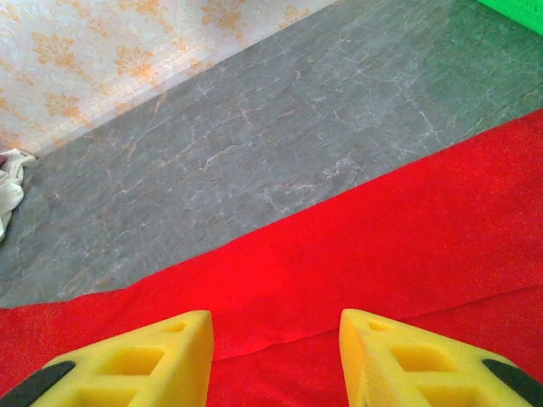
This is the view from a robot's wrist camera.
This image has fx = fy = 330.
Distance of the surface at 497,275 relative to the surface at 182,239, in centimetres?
24.3 cm.

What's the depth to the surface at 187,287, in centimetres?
27.6 cm.

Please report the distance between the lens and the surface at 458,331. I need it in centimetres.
18.0 cm.

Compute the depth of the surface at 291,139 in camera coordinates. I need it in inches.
11.8 in.

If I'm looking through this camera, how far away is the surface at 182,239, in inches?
12.1 in.

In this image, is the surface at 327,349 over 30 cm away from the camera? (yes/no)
No.

